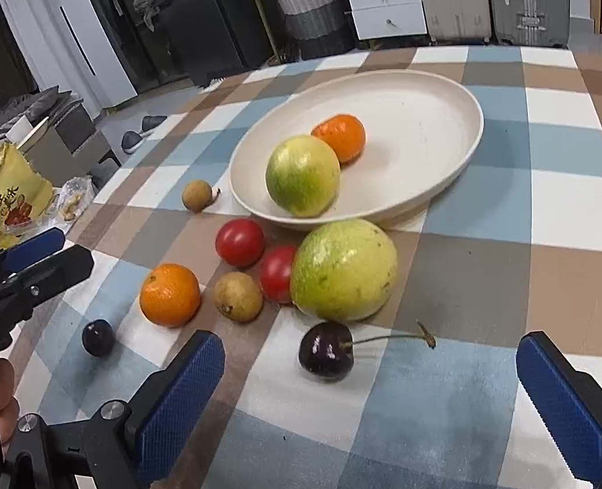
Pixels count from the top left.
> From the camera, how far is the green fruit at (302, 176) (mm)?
233 millimetres
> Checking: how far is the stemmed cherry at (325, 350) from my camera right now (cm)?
16.9 centimetres
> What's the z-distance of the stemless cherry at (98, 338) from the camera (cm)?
23.9 centimetres
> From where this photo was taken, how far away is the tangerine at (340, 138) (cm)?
26.3 centimetres
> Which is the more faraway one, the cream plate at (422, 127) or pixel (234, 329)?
The cream plate at (422, 127)
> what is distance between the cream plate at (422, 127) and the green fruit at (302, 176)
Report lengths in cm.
12.9 centimetres
